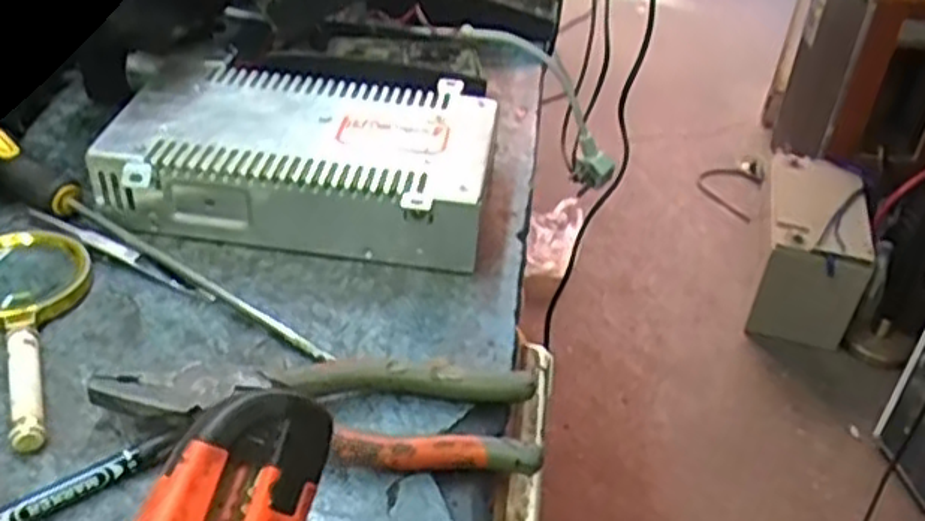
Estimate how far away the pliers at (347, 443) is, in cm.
40.0
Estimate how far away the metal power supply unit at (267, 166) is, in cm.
53.1
